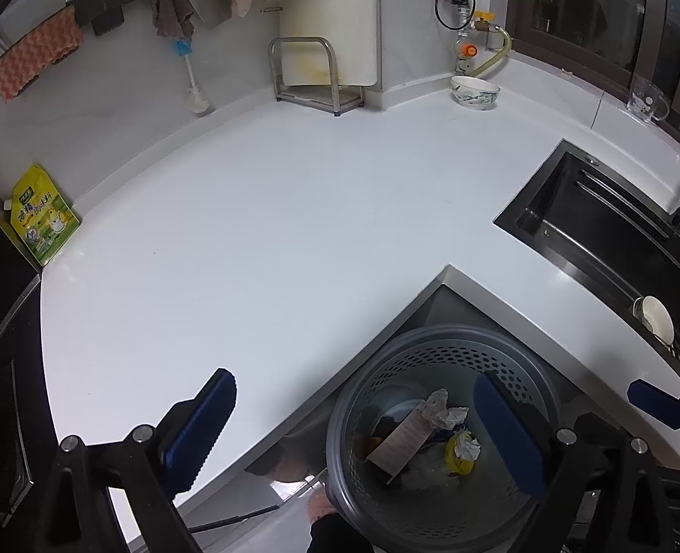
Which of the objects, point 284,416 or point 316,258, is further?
point 316,258

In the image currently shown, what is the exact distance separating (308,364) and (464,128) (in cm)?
50.9

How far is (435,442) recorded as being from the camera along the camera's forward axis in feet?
1.416

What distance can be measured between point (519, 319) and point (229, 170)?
46.1cm

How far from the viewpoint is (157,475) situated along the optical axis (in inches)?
2.04

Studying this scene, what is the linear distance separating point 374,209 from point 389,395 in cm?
28.8

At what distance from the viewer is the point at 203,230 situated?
0.360 metres

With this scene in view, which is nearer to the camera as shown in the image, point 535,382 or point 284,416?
point 284,416

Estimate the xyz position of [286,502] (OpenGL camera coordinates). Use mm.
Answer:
(-186, -728, -756)

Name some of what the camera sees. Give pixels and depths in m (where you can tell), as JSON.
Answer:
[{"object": "white L-shaped counter", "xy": [268, 234], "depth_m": 0.341}, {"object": "cutting board", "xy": [320, 61], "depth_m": 0.471}, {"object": "clear mug", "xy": [648, 103]}, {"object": "yellow-green pouch", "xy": [44, 219]}, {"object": "patterned bowl", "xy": [475, 92], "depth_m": 0.504}]

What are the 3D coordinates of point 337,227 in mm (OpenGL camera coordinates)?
(-3, 57, -339)

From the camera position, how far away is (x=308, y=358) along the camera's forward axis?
0.246 metres

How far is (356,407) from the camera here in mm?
306

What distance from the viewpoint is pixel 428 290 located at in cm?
29.3

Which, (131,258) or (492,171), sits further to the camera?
(492,171)

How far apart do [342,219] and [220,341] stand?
0.630ft

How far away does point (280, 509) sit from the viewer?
2.434 ft

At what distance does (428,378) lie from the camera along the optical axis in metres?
0.428
